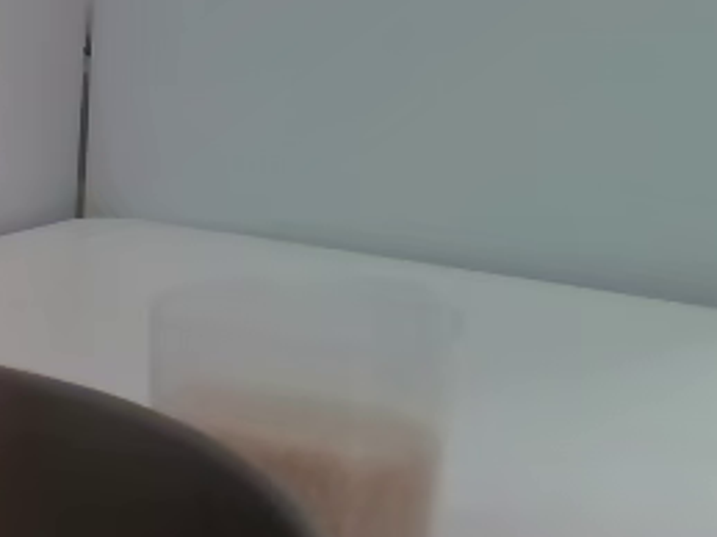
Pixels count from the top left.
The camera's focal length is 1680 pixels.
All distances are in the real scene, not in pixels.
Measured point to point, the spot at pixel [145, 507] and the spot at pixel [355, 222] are 0.512 m apart.
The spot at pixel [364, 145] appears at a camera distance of 0.819 m.
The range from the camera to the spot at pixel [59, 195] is 0.865 m.
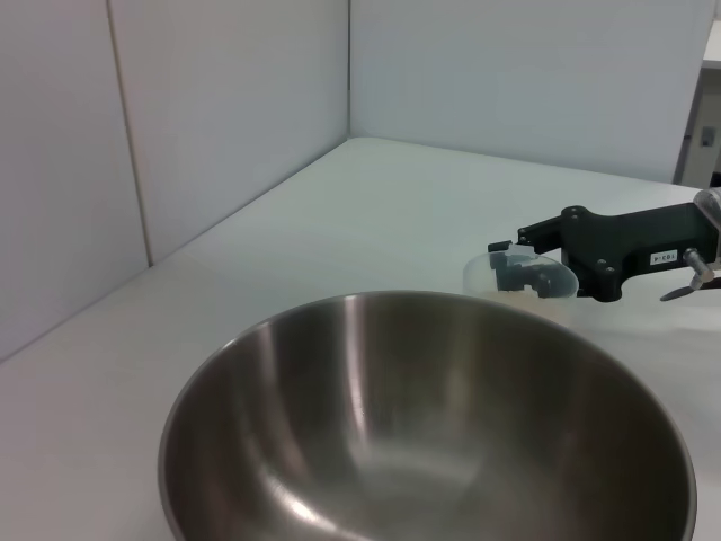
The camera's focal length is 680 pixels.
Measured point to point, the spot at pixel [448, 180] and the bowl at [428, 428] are 0.417 m apart.
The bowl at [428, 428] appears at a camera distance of 0.405 m.
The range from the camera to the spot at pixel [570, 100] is 0.767 m.
